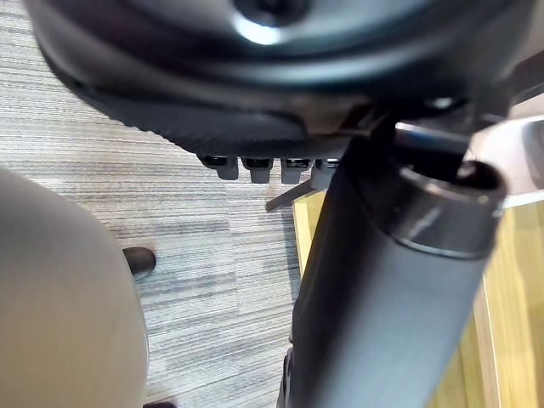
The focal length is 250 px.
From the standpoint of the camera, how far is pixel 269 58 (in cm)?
4.0

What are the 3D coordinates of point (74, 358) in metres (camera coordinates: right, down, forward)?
(-0.114, 0.078, 0.138)

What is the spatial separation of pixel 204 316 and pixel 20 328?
468 millimetres

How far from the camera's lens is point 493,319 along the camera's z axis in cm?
23.8

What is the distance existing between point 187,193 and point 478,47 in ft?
1.872

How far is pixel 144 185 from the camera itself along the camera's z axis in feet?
1.703

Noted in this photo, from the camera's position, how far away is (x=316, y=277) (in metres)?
0.055

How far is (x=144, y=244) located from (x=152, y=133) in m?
0.230

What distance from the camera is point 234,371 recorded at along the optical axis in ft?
1.857

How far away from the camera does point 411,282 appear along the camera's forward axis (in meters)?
0.042

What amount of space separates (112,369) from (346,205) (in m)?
0.197

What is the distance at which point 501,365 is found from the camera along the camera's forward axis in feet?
0.781

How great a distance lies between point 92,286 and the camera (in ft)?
0.563

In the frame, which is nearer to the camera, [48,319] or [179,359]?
[48,319]

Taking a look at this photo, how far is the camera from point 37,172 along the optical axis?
44.7cm

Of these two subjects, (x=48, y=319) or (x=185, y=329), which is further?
(x=185, y=329)

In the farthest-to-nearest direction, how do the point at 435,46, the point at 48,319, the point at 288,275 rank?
the point at 288,275
the point at 48,319
the point at 435,46

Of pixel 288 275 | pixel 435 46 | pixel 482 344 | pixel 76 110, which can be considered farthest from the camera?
pixel 288 275

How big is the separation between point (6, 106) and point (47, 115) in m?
0.061

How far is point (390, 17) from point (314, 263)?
0.045 metres

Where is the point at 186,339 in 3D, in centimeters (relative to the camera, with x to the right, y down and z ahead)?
(-20.1, 25.7, 53.1)

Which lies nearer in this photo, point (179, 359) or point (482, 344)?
point (482, 344)

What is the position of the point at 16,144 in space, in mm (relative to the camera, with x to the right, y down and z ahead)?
(-463, -126, 435)
